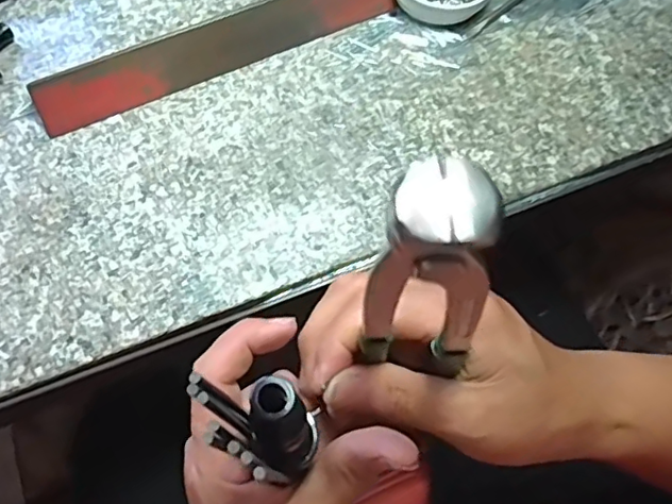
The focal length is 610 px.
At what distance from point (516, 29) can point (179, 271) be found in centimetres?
30.0

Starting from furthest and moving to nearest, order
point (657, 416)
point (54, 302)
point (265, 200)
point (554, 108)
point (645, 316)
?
point (645, 316) > point (554, 108) > point (265, 200) > point (54, 302) > point (657, 416)

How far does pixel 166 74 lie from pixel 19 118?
0.103m

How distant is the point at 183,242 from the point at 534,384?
0.678ft

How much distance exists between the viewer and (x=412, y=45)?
43.6cm

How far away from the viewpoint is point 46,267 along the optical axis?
0.341 metres

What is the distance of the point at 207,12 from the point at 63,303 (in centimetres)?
23.7

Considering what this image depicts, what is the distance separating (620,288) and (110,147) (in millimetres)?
804

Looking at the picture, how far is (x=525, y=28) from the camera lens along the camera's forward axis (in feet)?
1.477

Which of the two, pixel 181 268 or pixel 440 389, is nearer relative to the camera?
pixel 440 389

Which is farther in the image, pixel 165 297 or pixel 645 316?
pixel 645 316

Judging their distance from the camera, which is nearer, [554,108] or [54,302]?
[54,302]

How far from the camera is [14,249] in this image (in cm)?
34.3

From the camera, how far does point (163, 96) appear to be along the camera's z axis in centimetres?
39.1

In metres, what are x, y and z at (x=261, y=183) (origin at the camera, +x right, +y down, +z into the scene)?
(-0.049, -0.044, 0.377)

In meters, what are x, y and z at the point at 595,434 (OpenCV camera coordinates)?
(0.106, 0.075, 0.275)

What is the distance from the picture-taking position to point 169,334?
0.336 m

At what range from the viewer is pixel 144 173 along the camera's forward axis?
0.372 meters

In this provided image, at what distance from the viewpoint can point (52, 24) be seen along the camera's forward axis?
0.413 metres

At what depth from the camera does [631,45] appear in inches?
17.96

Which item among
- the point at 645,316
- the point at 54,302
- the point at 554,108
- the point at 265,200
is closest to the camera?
the point at 54,302

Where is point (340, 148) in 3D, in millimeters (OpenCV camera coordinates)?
(1, -68, 394)

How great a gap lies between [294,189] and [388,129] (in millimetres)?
79
